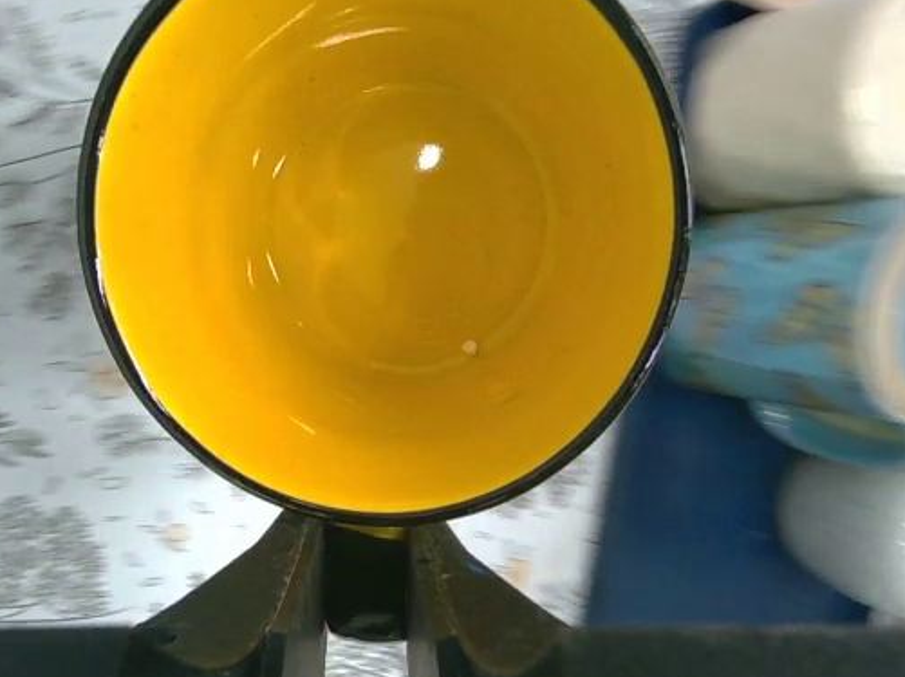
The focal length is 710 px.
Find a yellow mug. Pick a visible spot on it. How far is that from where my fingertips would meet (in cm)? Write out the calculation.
Where the fingertips would meet: pixel (367, 507), depth ≈ 14.9 cm
Yellow mug: pixel (385, 208), depth ≈ 15.9 cm
Forward = object depth - fingertip depth = 15.9 - 14.9 = 1.0 cm
Right of the fingertips ≈ 0.4 cm
Down from the fingertips ≈ -6.6 cm
Distance = √(forward² + right² + down²) = √(1.0² + 0.4² + (-6.6)²) = 6.7 cm
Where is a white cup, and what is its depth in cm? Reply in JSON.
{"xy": [828, 98], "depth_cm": 26.1}
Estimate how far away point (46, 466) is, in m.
0.26
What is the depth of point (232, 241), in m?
0.14
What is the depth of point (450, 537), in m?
0.11
